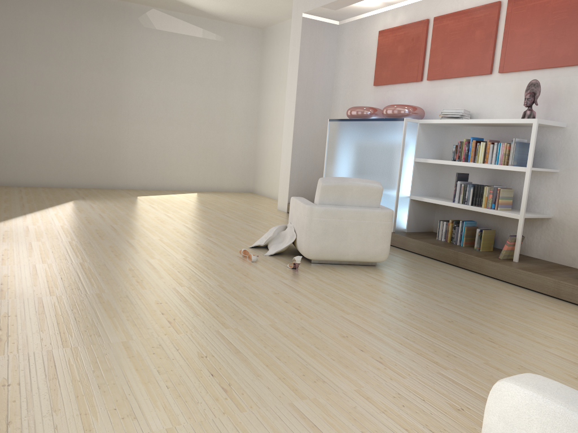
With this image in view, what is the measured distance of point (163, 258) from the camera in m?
4.63

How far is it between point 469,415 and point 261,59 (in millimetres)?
9833

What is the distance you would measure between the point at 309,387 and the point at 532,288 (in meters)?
2.99

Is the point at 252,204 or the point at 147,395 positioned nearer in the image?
the point at 147,395

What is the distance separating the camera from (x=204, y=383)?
2325 millimetres

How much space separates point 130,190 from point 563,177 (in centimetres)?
769

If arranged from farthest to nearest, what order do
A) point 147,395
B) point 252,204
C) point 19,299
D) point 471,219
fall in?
point 252,204, point 471,219, point 19,299, point 147,395

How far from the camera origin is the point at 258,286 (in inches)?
156

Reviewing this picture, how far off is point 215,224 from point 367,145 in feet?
7.46

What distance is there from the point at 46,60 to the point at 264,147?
4.44m

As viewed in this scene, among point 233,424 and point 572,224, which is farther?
point 572,224

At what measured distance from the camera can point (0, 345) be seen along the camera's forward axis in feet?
8.35

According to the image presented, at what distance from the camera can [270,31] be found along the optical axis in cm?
1059

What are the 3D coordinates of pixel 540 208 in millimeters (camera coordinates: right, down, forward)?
(2609, -79, 5193)

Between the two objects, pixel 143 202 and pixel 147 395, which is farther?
pixel 143 202

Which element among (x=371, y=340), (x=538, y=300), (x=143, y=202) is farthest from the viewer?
(x=143, y=202)

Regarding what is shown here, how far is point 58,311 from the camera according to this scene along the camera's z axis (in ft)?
10.1

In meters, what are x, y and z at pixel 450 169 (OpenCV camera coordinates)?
(2.02, -0.58, 6.25)

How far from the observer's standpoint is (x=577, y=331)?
11.4ft

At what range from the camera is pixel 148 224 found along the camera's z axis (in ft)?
20.8

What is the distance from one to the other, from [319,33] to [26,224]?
529cm

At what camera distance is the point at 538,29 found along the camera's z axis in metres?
5.18

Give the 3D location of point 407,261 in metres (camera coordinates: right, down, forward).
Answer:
(1.26, 0.48, 5.32)
